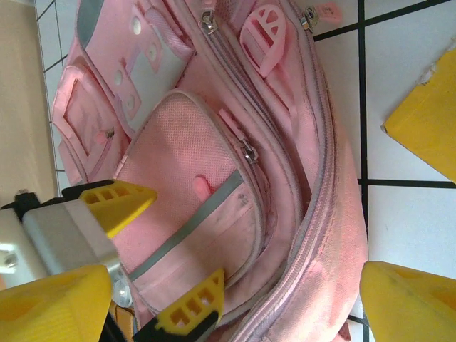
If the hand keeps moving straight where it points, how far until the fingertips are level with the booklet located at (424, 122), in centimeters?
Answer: 8.0 cm.
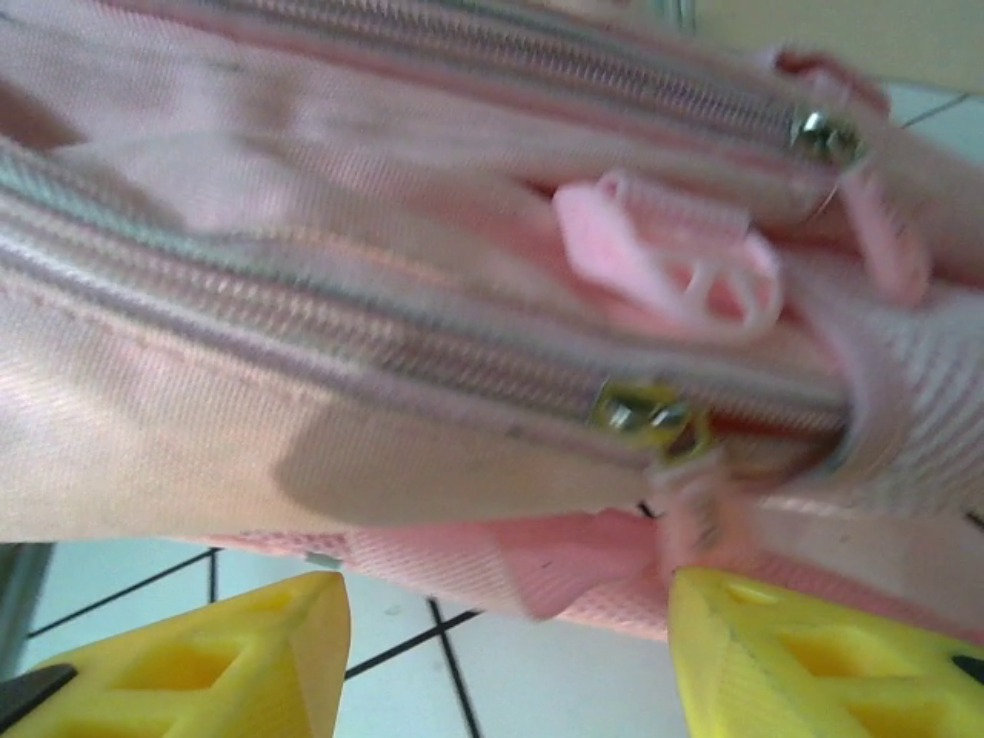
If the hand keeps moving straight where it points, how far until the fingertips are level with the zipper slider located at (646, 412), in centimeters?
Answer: 0.9 cm.
